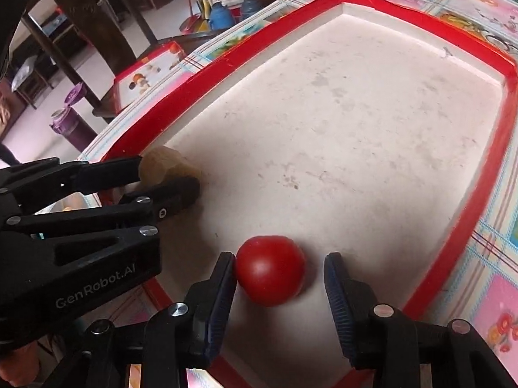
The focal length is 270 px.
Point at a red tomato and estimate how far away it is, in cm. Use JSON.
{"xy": [271, 275], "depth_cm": 10.4}
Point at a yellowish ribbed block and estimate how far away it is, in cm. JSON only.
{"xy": [166, 162], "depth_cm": 14.6}
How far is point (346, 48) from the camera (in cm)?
20.9
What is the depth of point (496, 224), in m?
0.118
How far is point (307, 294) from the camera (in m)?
0.122
